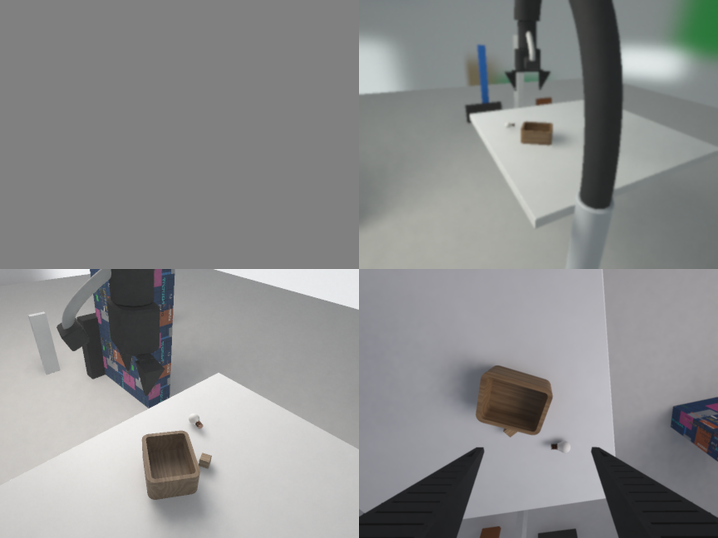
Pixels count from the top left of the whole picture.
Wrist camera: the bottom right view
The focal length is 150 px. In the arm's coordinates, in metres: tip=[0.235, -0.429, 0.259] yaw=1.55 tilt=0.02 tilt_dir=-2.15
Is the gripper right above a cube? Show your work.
Cube: at (509, 432)
Going straight down, the gripper lands at: (539, 374)
Offset right in the picture ~ -0.062 m
Offset up in the picture ~ -0.117 m
Picture right, in the arm's axes = (cos(yaw), sin(yaw)) = (cos(1.55), sin(1.55)) = (0.021, 1.000)
Picture up, in the arm's axes = (-sin(yaw), cos(yaw)) = (-1.000, 0.021)
Move = offset right * picture right + offset up * picture up = -0.062 * (0.021, 1.000) + (-0.117) * (-1.000, 0.021) = (0.116, -0.064) m
Goal = tip + move = (0.235, -0.429) + (0.116, -0.064) = (0.351, -0.493) m
Distance to move = sqrt(0.116**2 + (-0.064)**2) = 0.132 m
Lined up (within 0.02 m)? 0.132 >= 0.02, so no
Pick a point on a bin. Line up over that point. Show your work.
Bin: at (513, 400)
Going straight down, the gripper lands at: (539, 374)
Offset right in the picture ~ -0.053 m
Offset up in the picture ~ -0.052 m
Picture right, in the arm's axes = (cos(yaw), sin(yaw)) = (cos(1.55), sin(1.55)) = (0.021, 1.000)
Picture up, in the arm's axes = (-sin(yaw), cos(yaw)) = (-1.000, 0.021)
Move = offset right * picture right + offset up * picture up = -0.053 * (0.021, 1.000) + (-0.052) * (-1.000, 0.021) = (0.051, -0.054) m
Goal = tip + move = (0.235, -0.429) + (0.051, -0.054) = (0.286, -0.483) m
Distance to move = sqrt(0.051**2 + (-0.054)**2) = 0.074 m
Lined up to begin with (within 0.02 m)? 0.074 >= 0.02, so no
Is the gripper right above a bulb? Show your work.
Bulb: at (561, 446)
Going straight down, the gripper lands at: (539, 374)
Offset right in the picture ~ 0.049 m
Offset up in the picture ~ -0.154 m
Picture right, in the arm's axes = (cos(yaw), sin(yaw)) = (cos(1.55), sin(1.55)) = (0.021, 1.000)
Picture up, in the arm's axes = (-sin(yaw), cos(yaw)) = (-1.000, 0.021)
Move = offset right * picture right + offset up * picture up = 0.049 * (0.021, 1.000) + (-0.154) * (-1.000, 0.021) = (0.155, 0.046) m
Goal = tip + move = (0.235, -0.429) + (0.155, 0.046) = (0.390, -0.383) m
Distance to move = sqrt(0.155**2 + 0.046**2) = 0.162 m
Lined up (within 0.02 m)? 0.162 >= 0.02, so no
